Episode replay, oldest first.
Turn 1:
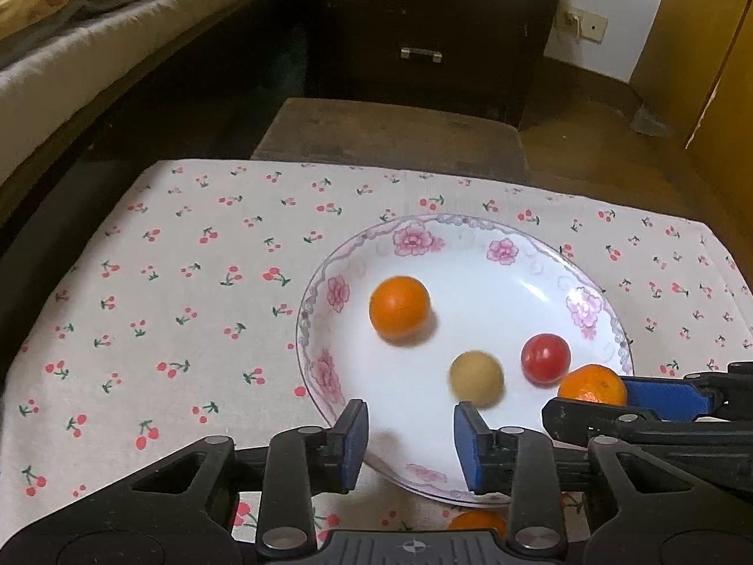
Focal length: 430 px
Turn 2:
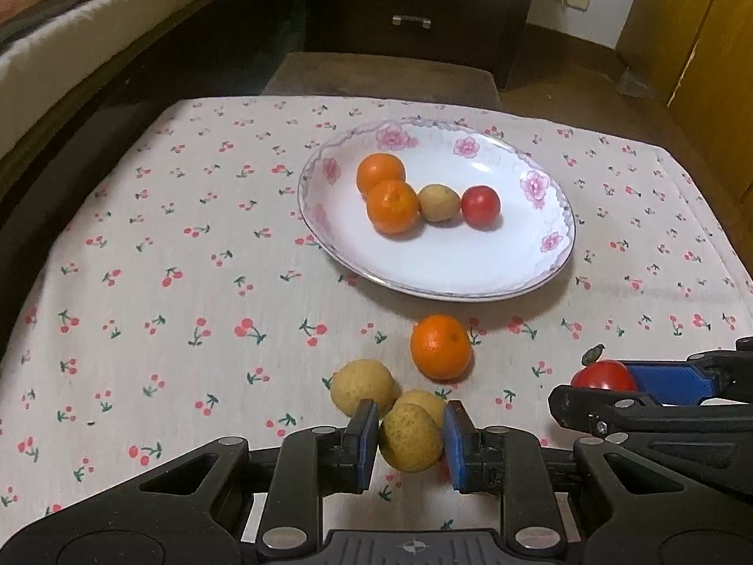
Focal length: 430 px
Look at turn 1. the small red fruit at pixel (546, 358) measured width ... 1 inch
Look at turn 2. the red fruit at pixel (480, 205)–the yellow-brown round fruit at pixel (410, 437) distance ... 7 inches
